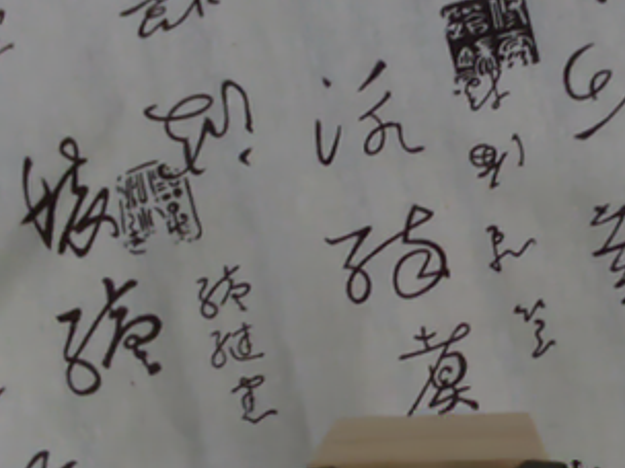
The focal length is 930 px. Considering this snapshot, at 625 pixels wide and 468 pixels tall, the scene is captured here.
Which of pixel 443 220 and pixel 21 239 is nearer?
pixel 443 220

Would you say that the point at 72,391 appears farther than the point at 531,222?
Yes

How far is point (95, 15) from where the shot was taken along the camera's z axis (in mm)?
354

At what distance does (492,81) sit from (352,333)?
0.10 meters

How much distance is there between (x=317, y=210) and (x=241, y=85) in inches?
2.10

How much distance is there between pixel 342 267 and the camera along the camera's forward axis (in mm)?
341

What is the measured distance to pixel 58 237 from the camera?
1.178 feet

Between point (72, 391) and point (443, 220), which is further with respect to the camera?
point (72, 391)

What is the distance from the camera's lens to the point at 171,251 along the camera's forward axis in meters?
0.35

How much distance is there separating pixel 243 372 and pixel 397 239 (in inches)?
2.95

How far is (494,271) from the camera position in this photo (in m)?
0.33

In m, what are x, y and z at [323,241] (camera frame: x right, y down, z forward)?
(0.004, 0.003, 0.342)

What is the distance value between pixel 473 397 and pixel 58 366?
153 millimetres

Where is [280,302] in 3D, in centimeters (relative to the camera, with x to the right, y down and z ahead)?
(-1.2, 2.5, 34.5)

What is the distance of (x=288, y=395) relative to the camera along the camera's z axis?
34.5 cm

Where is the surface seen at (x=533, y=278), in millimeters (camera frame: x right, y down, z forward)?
(80, 16, 330)

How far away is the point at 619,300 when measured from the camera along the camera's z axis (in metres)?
0.33

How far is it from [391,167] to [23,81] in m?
0.14

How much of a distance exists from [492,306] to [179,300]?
115 mm

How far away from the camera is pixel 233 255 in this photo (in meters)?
0.35

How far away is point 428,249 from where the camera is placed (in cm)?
33.6
